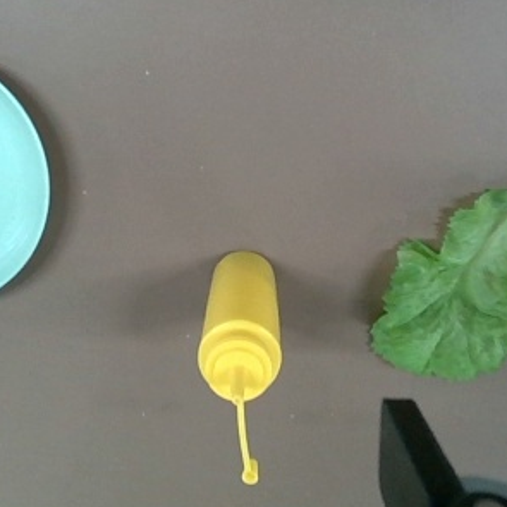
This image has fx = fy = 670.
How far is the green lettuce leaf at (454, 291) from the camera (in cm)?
53.1
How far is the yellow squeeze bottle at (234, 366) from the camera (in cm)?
34.3
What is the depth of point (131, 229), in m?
0.508
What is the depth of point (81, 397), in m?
0.540
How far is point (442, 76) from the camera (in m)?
0.475
